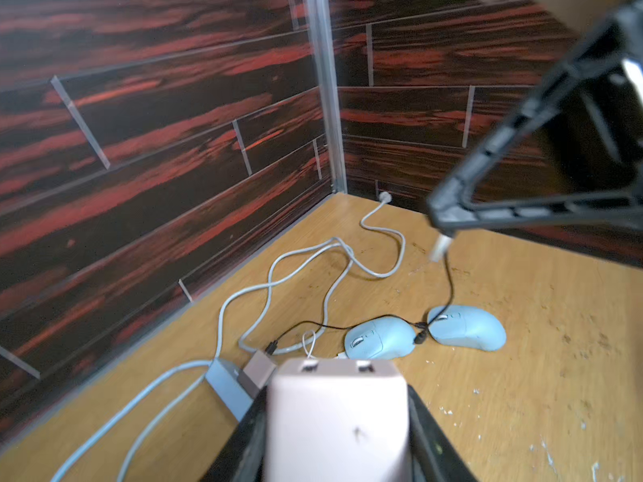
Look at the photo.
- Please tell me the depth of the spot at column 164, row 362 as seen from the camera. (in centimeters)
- ~45.4 cm
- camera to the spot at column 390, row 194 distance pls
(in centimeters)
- ~73.7 cm
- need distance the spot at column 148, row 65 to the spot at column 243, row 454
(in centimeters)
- ~52.2 cm
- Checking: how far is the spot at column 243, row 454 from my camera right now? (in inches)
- ~2.4 in
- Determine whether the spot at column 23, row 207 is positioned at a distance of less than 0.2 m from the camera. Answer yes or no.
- no
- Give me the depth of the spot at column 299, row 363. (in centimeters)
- ~7.7 cm
